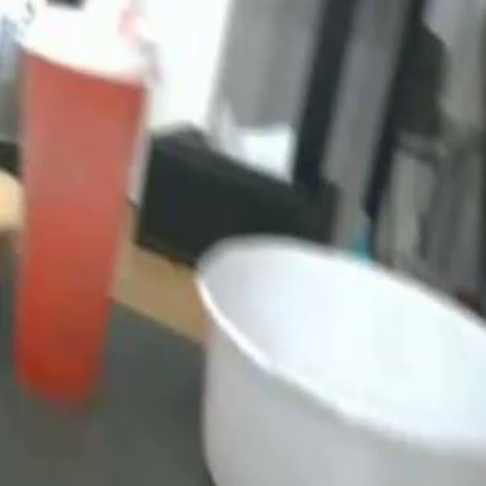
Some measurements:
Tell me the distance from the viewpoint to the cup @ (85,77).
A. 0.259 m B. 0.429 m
B
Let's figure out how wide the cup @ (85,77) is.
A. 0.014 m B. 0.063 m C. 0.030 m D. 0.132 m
B
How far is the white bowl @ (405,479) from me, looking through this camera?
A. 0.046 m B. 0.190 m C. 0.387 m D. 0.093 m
C
